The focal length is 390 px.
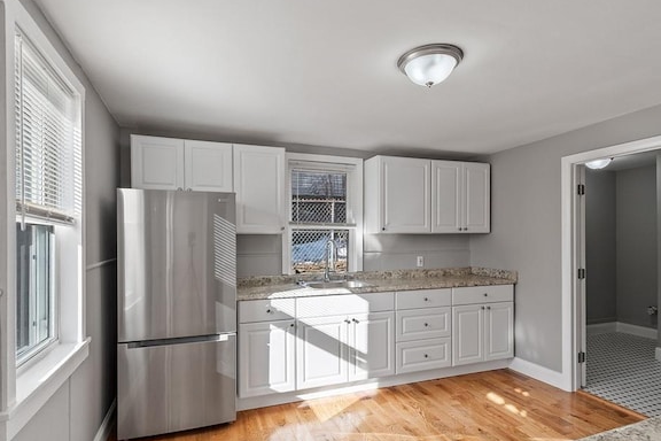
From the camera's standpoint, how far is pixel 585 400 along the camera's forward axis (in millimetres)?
3143

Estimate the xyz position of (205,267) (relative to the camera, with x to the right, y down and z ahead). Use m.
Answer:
(-0.88, 0.33, 2.76)

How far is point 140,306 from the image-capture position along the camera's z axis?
8.58 feet

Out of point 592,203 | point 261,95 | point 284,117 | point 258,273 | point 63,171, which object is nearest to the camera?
point 63,171

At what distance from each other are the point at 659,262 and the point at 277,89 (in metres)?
4.66

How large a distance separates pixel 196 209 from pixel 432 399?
245cm

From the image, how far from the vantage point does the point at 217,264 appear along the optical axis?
280cm

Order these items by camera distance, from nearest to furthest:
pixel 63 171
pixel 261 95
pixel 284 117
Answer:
pixel 63 171
pixel 261 95
pixel 284 117

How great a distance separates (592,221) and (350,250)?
12.3 ft

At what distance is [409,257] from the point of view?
14.1 feet

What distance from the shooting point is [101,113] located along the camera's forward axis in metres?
2.67

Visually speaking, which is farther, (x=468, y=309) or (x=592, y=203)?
(x=592, y=203)

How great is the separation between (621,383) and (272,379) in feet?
10.4

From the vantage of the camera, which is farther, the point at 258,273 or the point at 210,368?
the point at 258,273

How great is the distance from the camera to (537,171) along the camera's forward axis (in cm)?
371

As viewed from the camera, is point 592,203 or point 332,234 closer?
point 332,234

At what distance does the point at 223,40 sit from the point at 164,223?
1.35 m

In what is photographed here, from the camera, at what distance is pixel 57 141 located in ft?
6.16

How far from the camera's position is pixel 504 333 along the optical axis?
12.7 ft

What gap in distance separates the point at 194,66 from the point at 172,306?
5.12 feet

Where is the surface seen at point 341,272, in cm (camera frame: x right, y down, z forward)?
(12, 55, 406)

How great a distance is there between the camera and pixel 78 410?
204 cm

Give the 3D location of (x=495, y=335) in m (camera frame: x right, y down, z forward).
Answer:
(1.66, 1.16, 3.83)
